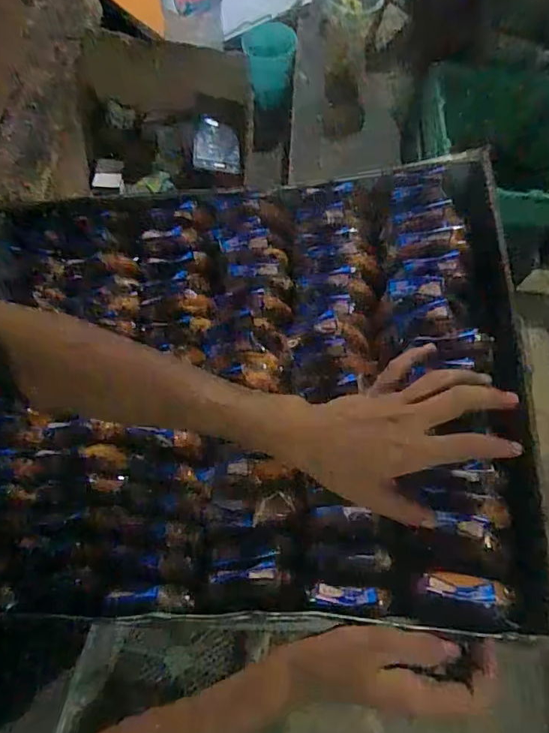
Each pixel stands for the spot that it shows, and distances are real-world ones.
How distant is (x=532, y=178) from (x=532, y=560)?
0.983 m

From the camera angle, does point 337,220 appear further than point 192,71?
No

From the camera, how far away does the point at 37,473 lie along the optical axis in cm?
51.0

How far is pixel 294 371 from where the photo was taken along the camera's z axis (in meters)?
0.497

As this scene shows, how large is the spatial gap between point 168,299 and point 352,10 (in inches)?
22.27

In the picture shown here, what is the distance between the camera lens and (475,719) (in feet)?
4.040

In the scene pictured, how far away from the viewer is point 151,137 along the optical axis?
0.740 metres

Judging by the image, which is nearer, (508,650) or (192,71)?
(192,71)

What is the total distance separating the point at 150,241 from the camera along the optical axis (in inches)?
22.07

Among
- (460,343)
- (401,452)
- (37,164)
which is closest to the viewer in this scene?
(401,452)

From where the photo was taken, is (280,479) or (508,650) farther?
(508,650)

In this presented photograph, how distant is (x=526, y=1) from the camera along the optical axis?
1.284m

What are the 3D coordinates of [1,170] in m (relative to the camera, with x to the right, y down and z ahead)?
(-0.400, -0.286, 0.752)

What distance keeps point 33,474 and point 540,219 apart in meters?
1.441

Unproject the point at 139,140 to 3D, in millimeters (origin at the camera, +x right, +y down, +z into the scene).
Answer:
(-197, -327, 747)

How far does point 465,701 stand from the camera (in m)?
1.262

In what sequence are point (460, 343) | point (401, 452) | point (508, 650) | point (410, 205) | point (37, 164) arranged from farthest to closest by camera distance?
point (508, 650), point (37, 164), point (410, 205), point (460, 343), point (401, 452)

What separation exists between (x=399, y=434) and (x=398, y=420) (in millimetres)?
11

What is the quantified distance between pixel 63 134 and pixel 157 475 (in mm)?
548

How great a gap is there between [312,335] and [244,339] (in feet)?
0.240

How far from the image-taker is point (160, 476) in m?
0.497

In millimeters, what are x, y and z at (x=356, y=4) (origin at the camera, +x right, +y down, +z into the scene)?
(124, -547, 786)

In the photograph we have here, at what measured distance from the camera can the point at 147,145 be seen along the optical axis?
0.740m
